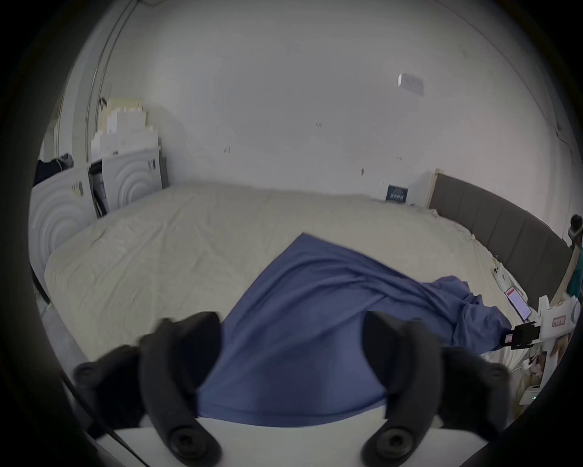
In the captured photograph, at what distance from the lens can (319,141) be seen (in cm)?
103.8

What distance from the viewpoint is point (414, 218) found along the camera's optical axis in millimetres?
778

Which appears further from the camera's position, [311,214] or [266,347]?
[311,214]

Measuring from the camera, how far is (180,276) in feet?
1.101

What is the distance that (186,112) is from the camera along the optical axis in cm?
97.1

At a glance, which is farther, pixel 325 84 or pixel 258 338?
pixel 325 84

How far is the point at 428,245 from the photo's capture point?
53.4 cm

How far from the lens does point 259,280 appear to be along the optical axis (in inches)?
14.14

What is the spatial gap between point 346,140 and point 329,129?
13.8 centimetres

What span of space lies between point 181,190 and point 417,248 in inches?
51.83

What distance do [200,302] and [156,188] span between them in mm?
1302

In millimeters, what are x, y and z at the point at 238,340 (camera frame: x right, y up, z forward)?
(-86, -171, 233)

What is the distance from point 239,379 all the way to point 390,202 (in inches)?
49.63

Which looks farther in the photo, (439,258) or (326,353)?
(439,258)

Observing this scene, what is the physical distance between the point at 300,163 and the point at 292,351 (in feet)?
3.652

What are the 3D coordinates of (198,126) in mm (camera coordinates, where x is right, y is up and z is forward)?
(-723, 831, 1027)

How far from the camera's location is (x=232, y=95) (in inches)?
36.01

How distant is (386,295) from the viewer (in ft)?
1.097

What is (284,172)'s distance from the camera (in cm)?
115.5

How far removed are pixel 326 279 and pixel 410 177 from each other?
47.15 inches

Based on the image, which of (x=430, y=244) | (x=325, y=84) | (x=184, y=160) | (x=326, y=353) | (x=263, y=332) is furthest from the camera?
(x=184, y=160)

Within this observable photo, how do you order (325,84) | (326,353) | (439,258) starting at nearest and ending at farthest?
1. (326,353)
2. (439,258)
3. (325,84)

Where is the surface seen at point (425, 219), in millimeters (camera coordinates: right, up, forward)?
(748, 80, 776)
